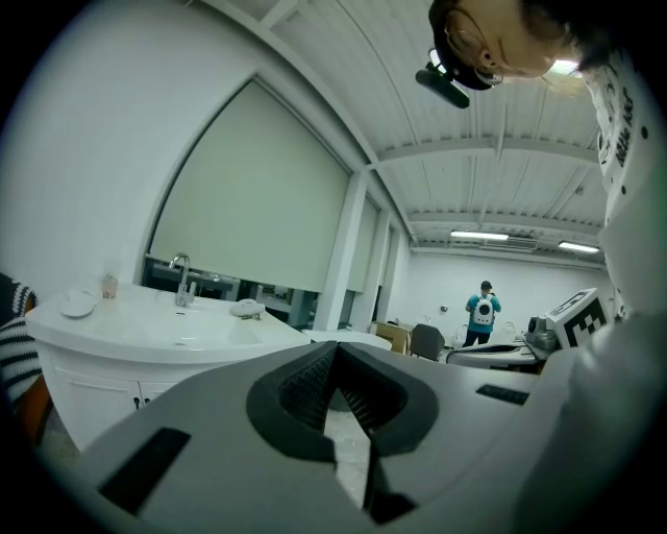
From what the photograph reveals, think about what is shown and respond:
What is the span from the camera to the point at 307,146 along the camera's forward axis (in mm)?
1368

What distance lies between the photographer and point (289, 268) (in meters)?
1.39

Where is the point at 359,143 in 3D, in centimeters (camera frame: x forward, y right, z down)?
(159.5, 28.6, -146.8)

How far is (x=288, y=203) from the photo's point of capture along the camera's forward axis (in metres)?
1.30

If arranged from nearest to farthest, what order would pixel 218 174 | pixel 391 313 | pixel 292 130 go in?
pixel 218 174 → pixel 292 130 → pixel 391 313

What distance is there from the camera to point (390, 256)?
3339 mm

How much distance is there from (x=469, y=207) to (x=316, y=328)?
10.994ft

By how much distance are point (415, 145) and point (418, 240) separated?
3122 millimetres

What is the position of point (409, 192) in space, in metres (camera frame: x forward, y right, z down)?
(2.562, 1.346, -1.339)

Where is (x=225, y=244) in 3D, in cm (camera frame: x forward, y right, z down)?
(94.5, -74.8, -14.5)

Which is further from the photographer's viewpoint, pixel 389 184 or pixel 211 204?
pixel 389 184

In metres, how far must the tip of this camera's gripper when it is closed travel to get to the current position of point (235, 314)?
0.90

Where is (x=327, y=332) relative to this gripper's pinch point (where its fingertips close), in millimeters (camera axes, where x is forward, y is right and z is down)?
(1429, -83, 628)

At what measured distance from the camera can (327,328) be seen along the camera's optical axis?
166.9 centimetres

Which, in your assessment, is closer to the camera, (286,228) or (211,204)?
(211,204)

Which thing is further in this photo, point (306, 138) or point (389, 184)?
point (389, 184)

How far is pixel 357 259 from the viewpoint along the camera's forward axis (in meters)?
2.35

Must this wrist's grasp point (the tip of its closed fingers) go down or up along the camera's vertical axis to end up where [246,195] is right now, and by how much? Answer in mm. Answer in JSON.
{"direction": "up", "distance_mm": 568}

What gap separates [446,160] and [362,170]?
47.26 inches

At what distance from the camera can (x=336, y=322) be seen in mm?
1776

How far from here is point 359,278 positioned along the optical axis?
244.1 centimetres

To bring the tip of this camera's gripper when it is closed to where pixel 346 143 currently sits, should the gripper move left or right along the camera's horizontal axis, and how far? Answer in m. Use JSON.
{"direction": "right", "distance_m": 0.125}

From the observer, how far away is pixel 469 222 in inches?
97.40

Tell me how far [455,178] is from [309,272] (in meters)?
2.57

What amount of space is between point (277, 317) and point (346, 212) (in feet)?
5.30

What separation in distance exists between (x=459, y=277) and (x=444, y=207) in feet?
6.97

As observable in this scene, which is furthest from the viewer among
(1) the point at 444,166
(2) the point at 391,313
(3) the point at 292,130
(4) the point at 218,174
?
(2) the point at 391,313
